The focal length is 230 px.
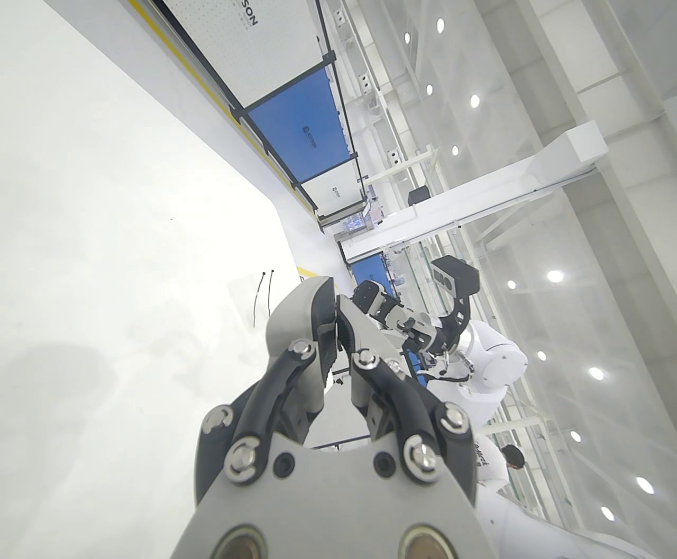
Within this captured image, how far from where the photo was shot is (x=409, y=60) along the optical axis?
14.391 feet

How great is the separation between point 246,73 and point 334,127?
2.668 ft

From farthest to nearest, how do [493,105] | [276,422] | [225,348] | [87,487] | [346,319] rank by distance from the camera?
[493,105] > [225,348] > [87,487] > [346,319] > [276,422]

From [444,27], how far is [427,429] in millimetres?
5416

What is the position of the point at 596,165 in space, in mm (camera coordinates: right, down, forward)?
(2702, -1201, 2391)

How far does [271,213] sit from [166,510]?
2.060ft

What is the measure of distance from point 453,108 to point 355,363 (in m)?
5.089

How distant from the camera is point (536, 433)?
417.0cm

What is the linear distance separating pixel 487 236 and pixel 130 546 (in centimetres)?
509.8

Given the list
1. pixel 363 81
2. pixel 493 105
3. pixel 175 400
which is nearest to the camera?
pixel 175 400

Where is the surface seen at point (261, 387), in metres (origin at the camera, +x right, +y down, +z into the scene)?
(-0.023, 0.034, 0.077)

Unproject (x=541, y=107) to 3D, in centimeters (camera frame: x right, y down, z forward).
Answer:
(249.4, -207.7, 278.4)

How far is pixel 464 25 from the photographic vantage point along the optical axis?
321.9cm

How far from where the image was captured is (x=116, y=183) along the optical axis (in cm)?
25.5

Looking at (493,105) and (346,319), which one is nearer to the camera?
(346,319)

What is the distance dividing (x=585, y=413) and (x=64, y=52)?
210.31 inches

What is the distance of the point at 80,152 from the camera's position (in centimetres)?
22.9

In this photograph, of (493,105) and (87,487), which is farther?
(493,105)

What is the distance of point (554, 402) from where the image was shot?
12.399ft

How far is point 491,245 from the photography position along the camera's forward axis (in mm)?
4236

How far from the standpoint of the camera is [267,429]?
65 millimetres

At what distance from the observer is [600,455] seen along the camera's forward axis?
3.251 m

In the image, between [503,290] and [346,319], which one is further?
[503,290]
